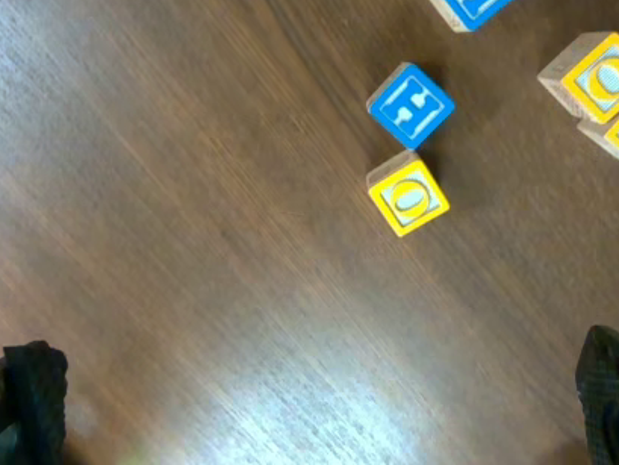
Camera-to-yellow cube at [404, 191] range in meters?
about 0.245 m
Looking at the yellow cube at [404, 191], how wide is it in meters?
about 0.030 m
